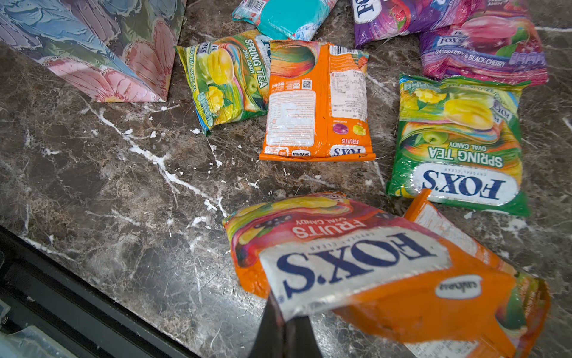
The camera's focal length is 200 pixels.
The camera's distance to the point at column 81, row 98 comes out to 12.2in.
From the look of it, the point at column 424, row 128 is 8.8in from the camera.
Of the point at column 177, row 17 and the point at column 164, row 278, the shallower in depth is the point at column 164, row 278.
